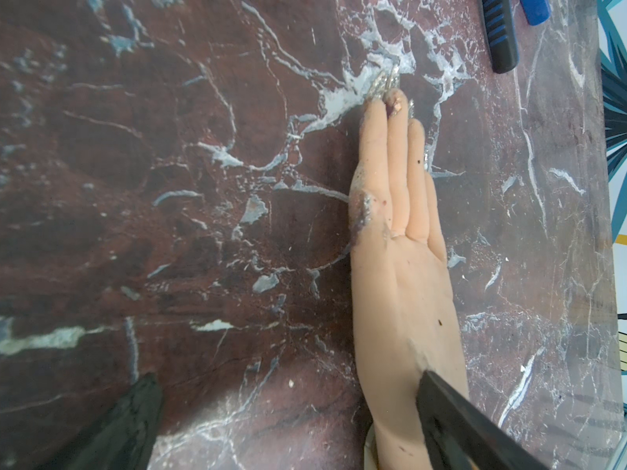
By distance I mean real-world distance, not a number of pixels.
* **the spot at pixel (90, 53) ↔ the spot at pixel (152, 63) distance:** 0.02 meters
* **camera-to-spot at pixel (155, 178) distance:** 0.09 meters
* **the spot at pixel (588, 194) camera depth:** 0.42 meters
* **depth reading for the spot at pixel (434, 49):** 0.21 meters
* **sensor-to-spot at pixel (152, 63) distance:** 0.10 meters
